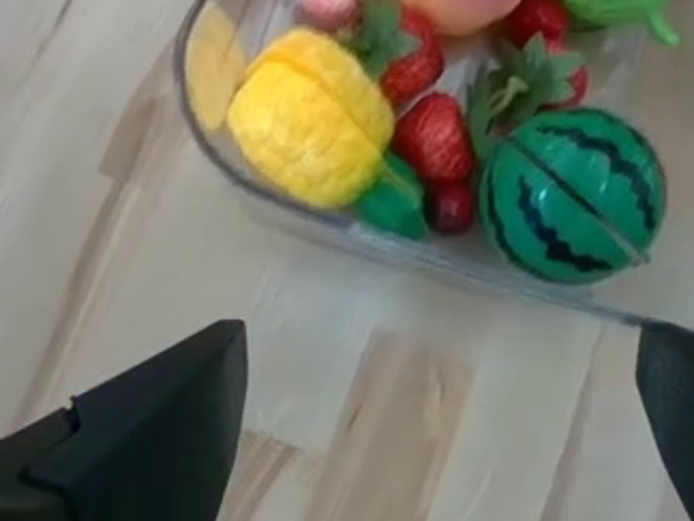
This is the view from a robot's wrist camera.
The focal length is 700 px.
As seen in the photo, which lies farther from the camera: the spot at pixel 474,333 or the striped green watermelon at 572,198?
The spot at pixel 474,333
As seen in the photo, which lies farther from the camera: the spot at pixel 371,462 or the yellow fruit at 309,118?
The spot at pixel 371,462
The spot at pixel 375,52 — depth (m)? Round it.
0.23 m
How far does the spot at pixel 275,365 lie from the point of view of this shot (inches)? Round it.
10 in
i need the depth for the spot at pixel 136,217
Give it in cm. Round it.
25 cm
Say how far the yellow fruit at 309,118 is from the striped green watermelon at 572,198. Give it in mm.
87 mm
